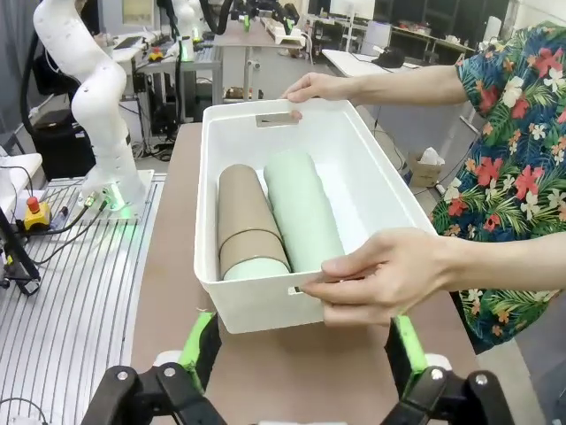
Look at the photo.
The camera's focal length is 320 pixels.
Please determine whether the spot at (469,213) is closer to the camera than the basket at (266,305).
no

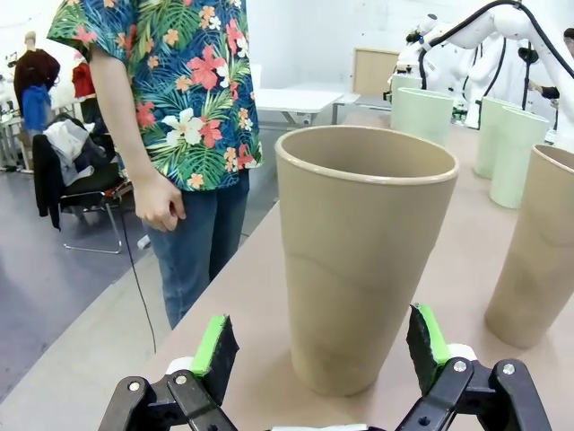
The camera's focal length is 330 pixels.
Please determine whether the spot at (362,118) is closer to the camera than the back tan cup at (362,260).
no

